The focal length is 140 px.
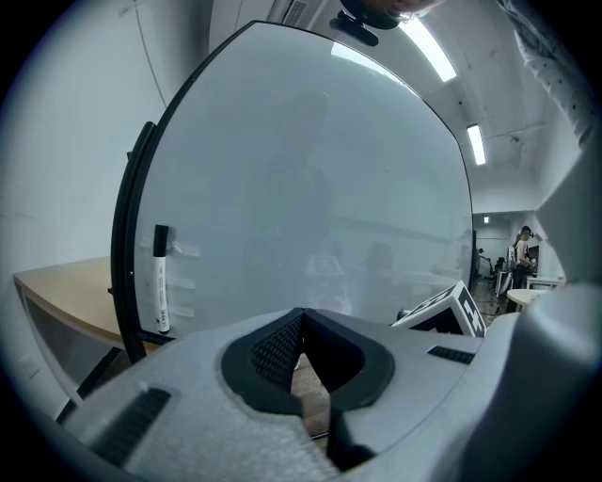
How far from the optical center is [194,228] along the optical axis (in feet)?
0.50

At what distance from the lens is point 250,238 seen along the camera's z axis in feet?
0.57

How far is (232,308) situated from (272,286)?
0.196 feet

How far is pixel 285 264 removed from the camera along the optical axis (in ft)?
0.61

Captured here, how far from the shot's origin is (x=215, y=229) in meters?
0.16

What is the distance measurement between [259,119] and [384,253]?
30.8 centimetres

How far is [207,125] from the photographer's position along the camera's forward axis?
15.2 cm

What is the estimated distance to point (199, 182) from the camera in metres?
0.15

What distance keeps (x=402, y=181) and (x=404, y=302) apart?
27.1 centimetres

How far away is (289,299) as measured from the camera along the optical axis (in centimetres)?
18.6

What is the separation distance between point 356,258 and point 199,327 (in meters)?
0.25

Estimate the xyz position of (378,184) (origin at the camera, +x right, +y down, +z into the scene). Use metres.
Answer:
(0.145, -0.101, 0.237)

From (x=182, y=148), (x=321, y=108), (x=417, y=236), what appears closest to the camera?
(x=182, y=148)

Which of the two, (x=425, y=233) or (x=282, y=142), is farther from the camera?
(x=425, y=233)

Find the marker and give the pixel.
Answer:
(161, 280)

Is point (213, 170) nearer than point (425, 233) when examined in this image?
Yes

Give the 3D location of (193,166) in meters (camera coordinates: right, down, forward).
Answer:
(-0.142, -0.095, 0.149)

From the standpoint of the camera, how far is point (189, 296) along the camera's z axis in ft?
0.48
